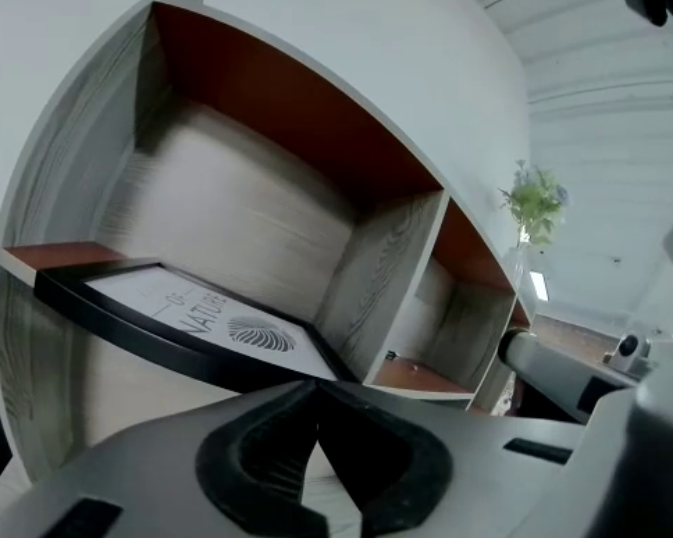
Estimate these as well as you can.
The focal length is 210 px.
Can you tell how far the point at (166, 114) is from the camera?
17.3 centimeters
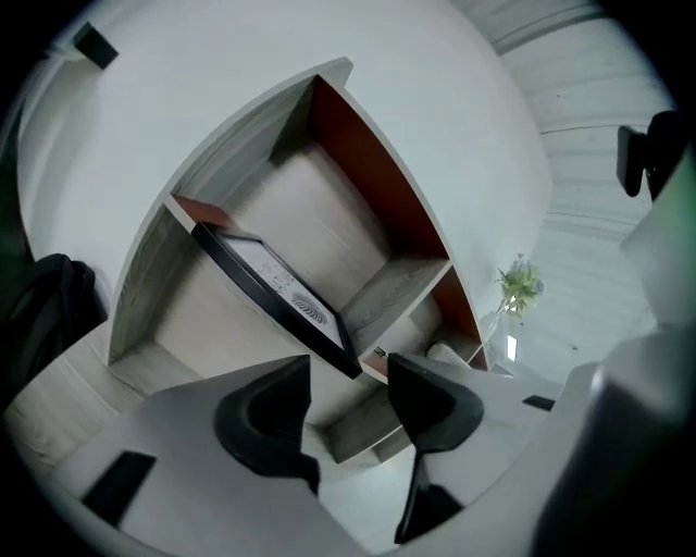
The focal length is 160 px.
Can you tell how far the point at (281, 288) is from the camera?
17.7 centimeters
